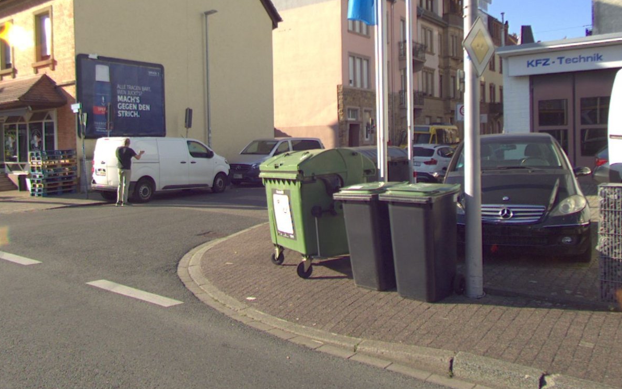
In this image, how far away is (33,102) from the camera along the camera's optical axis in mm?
16310

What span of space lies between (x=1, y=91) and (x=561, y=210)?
1943 centimetres

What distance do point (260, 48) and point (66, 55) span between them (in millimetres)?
10425

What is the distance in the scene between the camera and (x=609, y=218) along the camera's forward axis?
4724 millimetres

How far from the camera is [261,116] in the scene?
1004 inches

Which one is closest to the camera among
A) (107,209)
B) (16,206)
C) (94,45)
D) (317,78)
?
(107,209)

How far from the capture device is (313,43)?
3237 centimetres

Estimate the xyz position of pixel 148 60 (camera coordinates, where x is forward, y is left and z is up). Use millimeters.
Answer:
(19462, 6308, 5032)

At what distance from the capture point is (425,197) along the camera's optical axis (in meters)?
4.82

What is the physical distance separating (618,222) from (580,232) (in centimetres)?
135

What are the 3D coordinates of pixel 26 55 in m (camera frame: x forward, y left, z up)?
(18.60, 10.78, 5.09)

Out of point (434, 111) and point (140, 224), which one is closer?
point (140, 224)

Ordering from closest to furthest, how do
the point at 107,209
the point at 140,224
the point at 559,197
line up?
1. the point at 559,197
2. the point at 140,224
3. the point at 107,209

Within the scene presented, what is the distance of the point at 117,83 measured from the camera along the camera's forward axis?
60.0ft

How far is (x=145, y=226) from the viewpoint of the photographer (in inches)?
422

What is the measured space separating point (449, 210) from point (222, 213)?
8.36 metres

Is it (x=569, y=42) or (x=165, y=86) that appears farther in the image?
(x=165, y=86)

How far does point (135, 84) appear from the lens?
18903 mm

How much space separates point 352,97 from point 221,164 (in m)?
16.5

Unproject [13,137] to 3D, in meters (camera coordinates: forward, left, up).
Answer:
(19.12, 11.47, 2.08)

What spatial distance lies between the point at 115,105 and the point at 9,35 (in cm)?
595

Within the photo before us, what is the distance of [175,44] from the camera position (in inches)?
809

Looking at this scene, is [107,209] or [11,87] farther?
[11,87]
